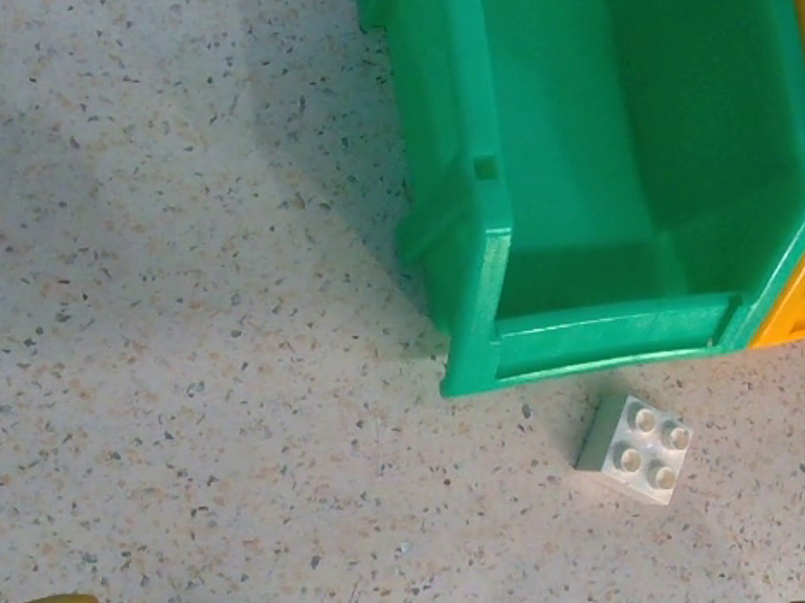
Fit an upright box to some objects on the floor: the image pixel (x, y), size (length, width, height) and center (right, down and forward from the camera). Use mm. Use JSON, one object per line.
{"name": "white toy brick", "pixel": [640, 448], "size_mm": [35, 32, 23], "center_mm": [87, 56, 247]}

